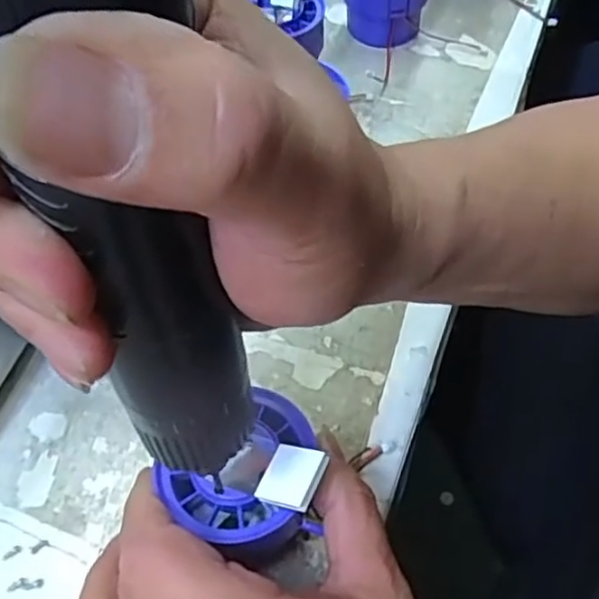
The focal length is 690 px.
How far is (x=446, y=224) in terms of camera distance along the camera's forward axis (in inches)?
7.24

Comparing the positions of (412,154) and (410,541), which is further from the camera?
(410,541)

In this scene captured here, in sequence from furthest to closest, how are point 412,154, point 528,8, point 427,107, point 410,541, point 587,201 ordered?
point 410,541 > point 528,8 > point 427,107 > point 587,201 > point 412,154

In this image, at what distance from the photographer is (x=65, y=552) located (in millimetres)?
275

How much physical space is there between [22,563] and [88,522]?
0.027 meters

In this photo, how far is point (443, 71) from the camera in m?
0.428

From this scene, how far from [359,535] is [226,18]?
0.172 m

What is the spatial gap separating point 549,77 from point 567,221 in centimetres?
61.2

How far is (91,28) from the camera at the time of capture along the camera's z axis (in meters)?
0.085

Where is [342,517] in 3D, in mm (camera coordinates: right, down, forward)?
(15, 75, 237)

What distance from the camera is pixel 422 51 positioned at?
1.432 feet

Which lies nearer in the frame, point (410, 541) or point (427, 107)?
point (427, 107)

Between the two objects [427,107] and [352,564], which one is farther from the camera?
[427,107]

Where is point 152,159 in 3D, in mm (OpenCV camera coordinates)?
(-19, -18, 89)

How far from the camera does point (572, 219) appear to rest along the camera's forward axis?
223mm

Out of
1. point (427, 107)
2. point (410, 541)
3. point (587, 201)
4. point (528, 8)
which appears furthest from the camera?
point (410, 541)

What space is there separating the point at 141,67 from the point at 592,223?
7.33 inches

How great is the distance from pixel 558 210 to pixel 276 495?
5.21 inches

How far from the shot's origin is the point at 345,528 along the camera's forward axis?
0.235 metres

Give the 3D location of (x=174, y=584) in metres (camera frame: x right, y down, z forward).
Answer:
(-0.036, 0.084, 0.208)

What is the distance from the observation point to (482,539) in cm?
50.1

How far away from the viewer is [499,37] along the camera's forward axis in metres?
0.442

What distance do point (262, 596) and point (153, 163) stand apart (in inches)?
6.18
